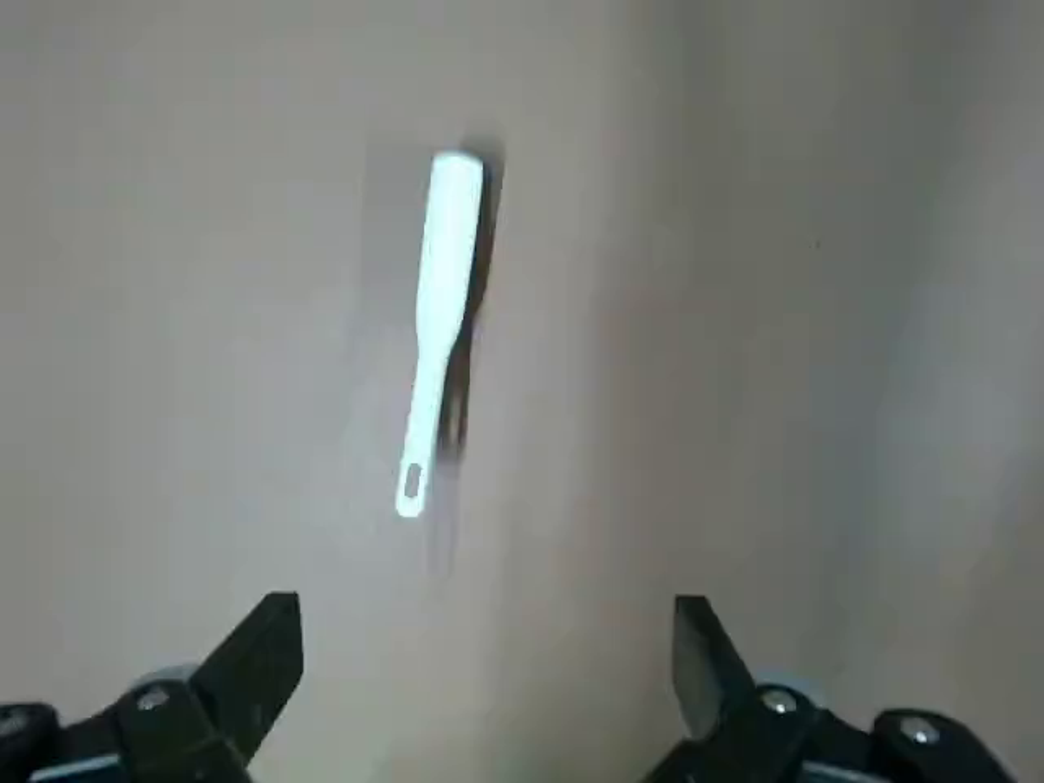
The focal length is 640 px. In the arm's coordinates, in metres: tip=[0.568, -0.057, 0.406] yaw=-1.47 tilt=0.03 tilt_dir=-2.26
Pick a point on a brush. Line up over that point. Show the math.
Brush: pixel (436, 322)
Where the gripper would land: (513, 392)
Gap right in the picture ≈ -0.057 m
Gap up in the picture ≈ 0.062 m
Picture right, in the arm's axes = (cos(yaw), sin(yaw)) = (cos(-1.47), sin(-1.47)) = (0.101, -0.995)
Picture up, in the arm's axes = (-sin(yaw), cos(yaw)) = (0.995, 0.101)
Move = gap right * picture right + gap up * picture up = -0.057 * (0.101, -0.995) + 0.062 * (0.995, 0.101) = (0.056, 0.063) m
Target = tip + move = (0.568, -0.057) + (0.056, 0.063) = (0.624, 0.006) m
Distance to move = sqrt(0.056^2 + 0.063^2) = 0.084 m
Lined up to begin with (within 0.02 m)? 0.084 >= 0.02, so no
